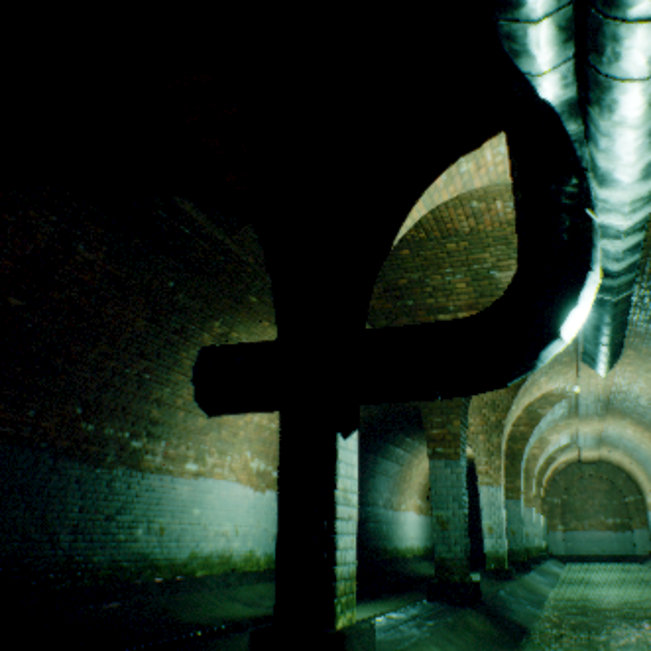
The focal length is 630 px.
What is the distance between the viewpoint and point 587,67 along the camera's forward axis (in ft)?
13.1

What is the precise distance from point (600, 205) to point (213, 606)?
8.92m

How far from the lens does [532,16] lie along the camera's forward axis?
12.2 ft

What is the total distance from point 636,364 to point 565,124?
1024 centimetres

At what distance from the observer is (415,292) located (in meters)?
8.78

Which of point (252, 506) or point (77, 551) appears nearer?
point (77, 551)

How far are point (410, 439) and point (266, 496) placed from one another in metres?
9.17

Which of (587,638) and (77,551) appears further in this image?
(77,551)

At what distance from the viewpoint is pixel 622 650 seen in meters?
7.37

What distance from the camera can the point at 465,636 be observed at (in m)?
5.97

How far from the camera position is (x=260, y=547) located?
1376 cm

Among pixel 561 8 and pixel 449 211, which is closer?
pixel 561 8

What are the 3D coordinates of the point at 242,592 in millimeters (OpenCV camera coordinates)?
(-1478, 4937, 12135)

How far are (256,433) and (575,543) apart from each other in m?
22.9

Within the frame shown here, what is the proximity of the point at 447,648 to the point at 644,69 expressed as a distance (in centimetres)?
462

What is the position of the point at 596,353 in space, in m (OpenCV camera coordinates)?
(4.33, 0.42, 9.71)

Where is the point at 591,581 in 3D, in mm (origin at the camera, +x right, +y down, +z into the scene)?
(8495, 8072, 19805)

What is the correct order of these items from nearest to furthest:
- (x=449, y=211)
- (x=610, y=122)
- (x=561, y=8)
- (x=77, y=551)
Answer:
(x=561, y=8) → (x=610, y=122) → (x=449, y=211) → (x=77, y=551)

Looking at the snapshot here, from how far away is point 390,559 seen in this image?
22.2 meters

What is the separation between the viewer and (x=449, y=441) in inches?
353

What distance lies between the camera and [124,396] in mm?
9892

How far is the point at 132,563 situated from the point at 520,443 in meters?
11.5

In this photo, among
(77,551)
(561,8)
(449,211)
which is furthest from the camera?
(77,551)
